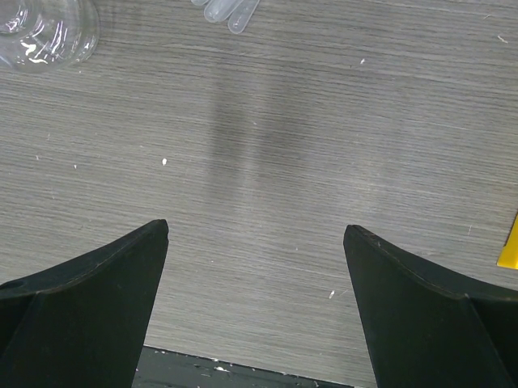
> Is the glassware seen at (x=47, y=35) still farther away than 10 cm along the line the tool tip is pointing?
yes
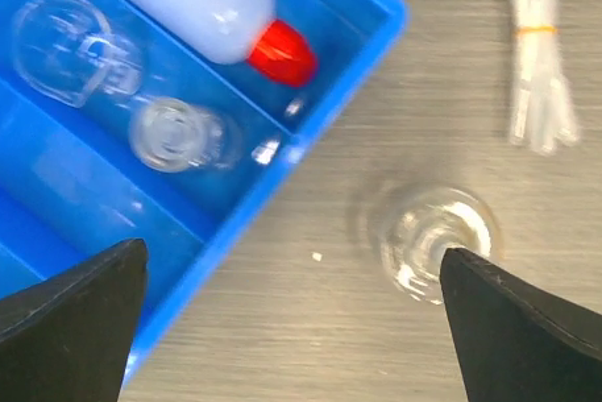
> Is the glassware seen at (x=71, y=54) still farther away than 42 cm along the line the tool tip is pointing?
no
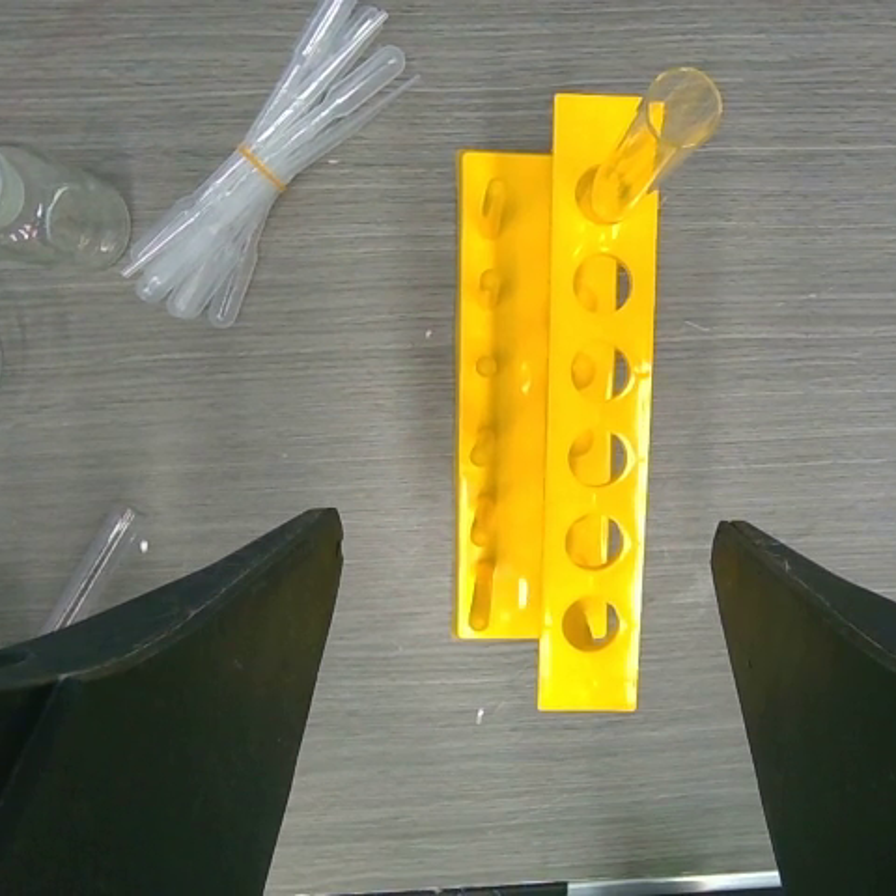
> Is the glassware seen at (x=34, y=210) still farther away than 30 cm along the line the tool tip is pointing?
no
